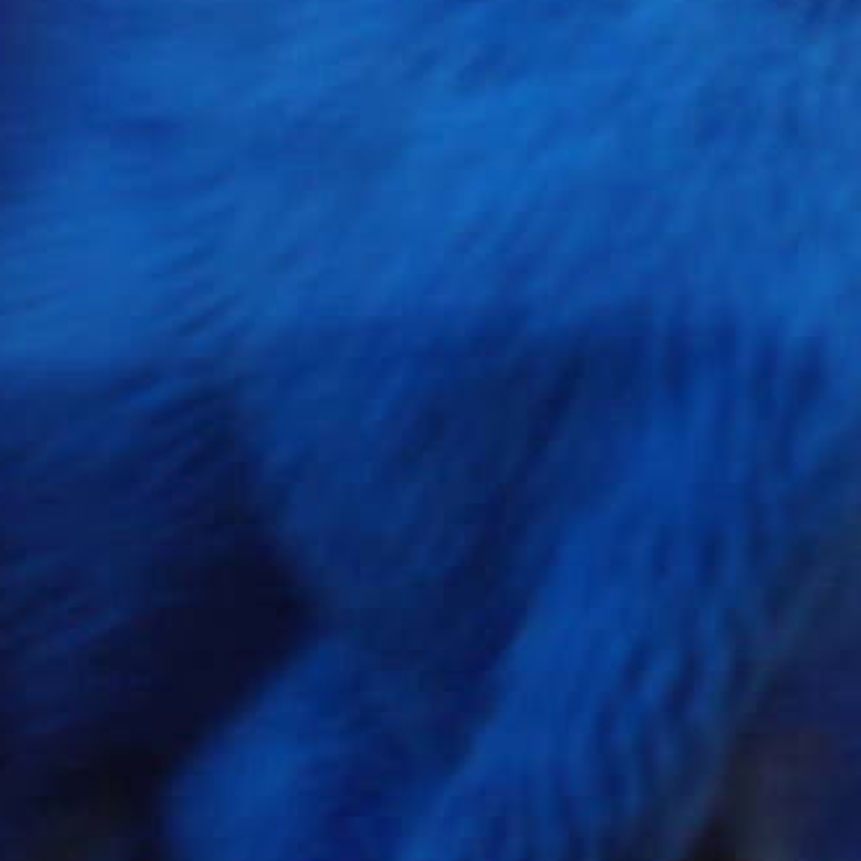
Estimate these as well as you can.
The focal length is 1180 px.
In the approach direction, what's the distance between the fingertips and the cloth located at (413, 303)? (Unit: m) 0.019 m
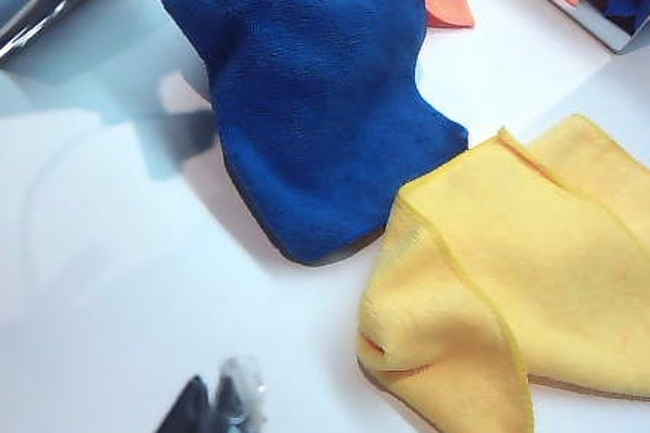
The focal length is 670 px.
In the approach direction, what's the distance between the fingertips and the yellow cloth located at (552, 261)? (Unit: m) 0.208 m
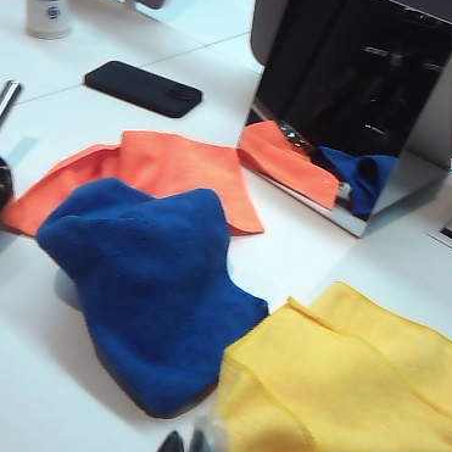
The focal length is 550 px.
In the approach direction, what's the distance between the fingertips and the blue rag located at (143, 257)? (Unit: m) 0.296 m
